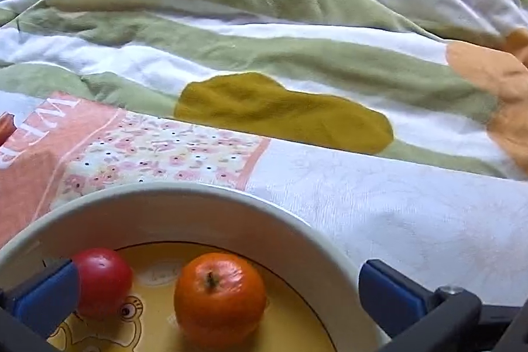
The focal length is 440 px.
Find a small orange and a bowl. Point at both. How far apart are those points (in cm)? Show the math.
Small orange: pixel (220, 297), depth ~ 16.4 cm
Bowl: pixel (315, 330), depth ~ 17.5 cm
Offset across the image ~ 4.5 cm
Depth offset = 17.5 - 16.4 = 1.1 cm
Total distance = sqrt(offset across the image**2 + depth offset**2) = sqrt(4.5**2 + 1.1**2) = 4.6 cm
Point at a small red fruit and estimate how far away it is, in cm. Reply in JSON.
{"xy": [107, 276], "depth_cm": 18.2}
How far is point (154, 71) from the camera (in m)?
0.581
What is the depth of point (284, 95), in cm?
50.5
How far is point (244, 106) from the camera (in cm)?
51.4
